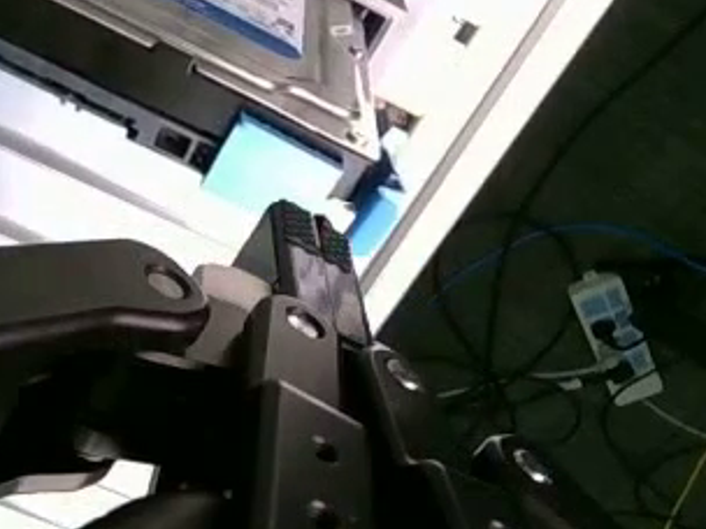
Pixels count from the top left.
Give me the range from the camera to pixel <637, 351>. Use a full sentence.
The distance from the camera to pixel <637, 351> is 1.39 metres.
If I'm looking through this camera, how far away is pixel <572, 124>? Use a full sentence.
Pixel <572, 124> appears at a camera distance of 1.25 metres.
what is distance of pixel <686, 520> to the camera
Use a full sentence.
The distance from the camera to pixel <686, 520> is 1.59 metres.
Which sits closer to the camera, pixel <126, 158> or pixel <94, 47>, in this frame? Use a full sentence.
Of pixel <126, 158> and pixel <94, 47>, the camera is closer to pixel <94, 47>.
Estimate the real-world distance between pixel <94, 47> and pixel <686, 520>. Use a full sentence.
The distance of pixel <94, 47> from pixel <686, 520> is about 1.60 metres.
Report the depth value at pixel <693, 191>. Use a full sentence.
From the lens, pixel <693, 191> is about 1.29 metres away.
